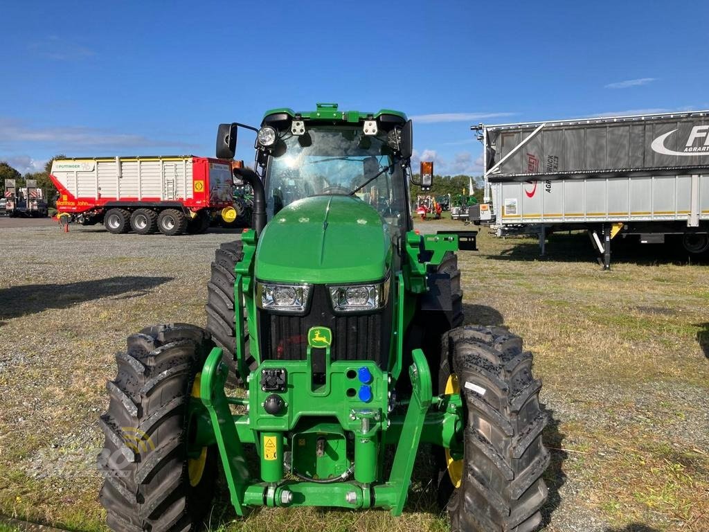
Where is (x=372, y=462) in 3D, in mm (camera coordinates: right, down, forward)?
(84, 931, 2764)

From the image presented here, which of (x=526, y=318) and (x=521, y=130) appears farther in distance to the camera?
(x=521, y=130)

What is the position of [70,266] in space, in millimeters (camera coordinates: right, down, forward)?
(-6632, 8, 13602)

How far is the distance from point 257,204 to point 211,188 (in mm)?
20450

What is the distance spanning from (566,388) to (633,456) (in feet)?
4.40

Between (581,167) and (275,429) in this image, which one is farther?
(581,167)

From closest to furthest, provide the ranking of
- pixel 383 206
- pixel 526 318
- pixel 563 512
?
pixel 563 512 < pixel 383 206 < pixel 526 318

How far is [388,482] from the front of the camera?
9.39 feet

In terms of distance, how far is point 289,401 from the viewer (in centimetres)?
283

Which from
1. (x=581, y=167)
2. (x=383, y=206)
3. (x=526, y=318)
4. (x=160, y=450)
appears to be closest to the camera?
(x=160, y=450)

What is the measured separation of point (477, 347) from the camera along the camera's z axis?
312 centimetres

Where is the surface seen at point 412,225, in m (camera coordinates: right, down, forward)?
(0.49, -0.35, 4.98)

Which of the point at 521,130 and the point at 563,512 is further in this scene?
the point at 521,130

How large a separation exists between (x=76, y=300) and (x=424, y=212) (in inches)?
1038

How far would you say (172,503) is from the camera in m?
2.78

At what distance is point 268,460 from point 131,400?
0.72 m

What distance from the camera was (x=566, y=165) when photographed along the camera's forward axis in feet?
45.9

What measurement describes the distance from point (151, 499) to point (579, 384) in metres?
4.06

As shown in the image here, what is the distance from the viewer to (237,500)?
2725mm

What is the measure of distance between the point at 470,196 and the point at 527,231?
16535mm

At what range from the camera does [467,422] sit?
9.30 feet

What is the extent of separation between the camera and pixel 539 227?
49.6 feet

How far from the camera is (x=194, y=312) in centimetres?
841
